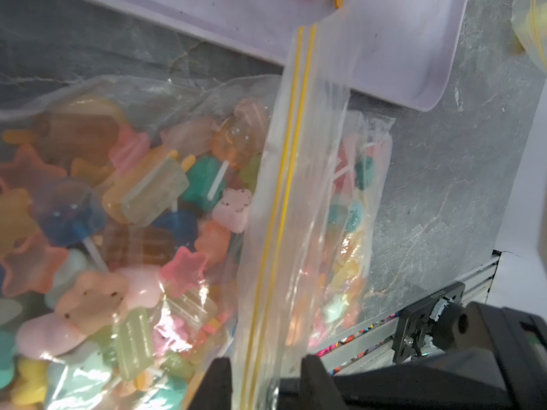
Operator: Distance of the point at (172, 135) from camera < 0.06 m? Return JSON.
Robot: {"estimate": false}
Operator: Distance of the point at (486, 57) from camera < 0.63 m? Return JSON.
Robot: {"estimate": true}
Operator: Distance of the point at (100, 247) from camera < 0.04 m? Return JSON.
Robot: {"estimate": false}
Operator: Distance of the point at (402, 60) from camera < 0.1 m? Return JSON.
Robot: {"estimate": false}
Operator: Distance of the point at (236, 51) from camera < 0.073 m? Return JSON.
Robot: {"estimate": false}
Operator: Distance of the point at (507, 159) from camera < 0.8 m? Return JSON.
Robot: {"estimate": true}
Operator: From the camera, how far is the point at (49, 337), in meters? Roughly is fine. Return JSON.
Robot: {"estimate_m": 0.10}
